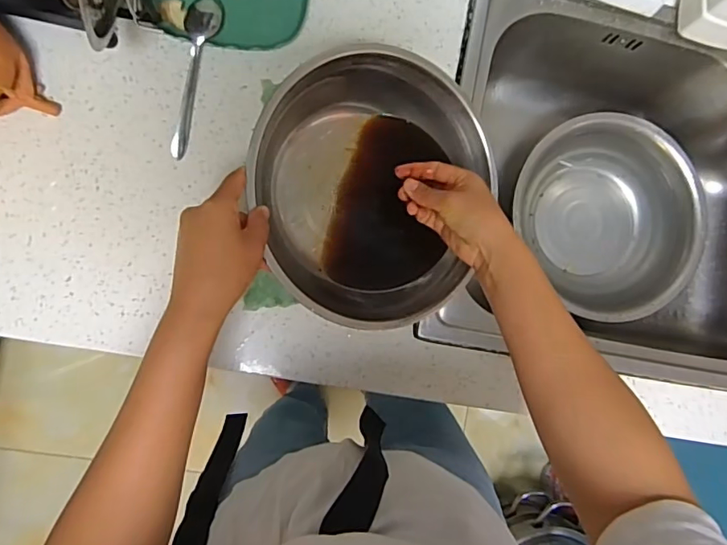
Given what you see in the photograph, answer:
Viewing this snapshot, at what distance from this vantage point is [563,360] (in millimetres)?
380

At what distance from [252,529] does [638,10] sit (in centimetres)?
65.8

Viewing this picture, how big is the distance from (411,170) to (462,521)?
305 mm

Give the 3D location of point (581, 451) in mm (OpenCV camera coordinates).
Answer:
(146, 120, 349)

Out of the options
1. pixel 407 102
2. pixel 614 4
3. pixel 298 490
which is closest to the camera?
pixel 298 490

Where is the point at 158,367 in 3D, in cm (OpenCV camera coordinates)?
(-13.8, 6.4, 35.0)

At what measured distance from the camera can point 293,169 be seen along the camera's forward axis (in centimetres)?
51.0

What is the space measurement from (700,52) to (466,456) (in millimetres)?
557

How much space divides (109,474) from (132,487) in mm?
17

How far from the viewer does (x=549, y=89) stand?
752 mm

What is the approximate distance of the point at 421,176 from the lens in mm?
491

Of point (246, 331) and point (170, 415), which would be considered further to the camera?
point (246, 331)

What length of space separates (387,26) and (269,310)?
0.334m

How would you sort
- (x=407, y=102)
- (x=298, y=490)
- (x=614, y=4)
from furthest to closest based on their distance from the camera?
(x=614, y=4) → (x=407, y=102) → (x=298, y=490)

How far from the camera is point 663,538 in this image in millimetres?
290

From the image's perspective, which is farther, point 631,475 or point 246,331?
point 246,331

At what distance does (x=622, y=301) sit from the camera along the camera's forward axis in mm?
751

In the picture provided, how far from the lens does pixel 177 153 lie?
0.531m

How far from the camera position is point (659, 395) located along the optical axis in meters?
0.605

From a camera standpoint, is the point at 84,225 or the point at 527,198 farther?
the point at 527,198

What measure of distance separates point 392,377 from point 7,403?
0.989 m

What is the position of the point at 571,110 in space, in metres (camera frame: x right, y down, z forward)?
(0.308, -0.240, 0.769)

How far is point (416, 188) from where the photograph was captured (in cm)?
47.6
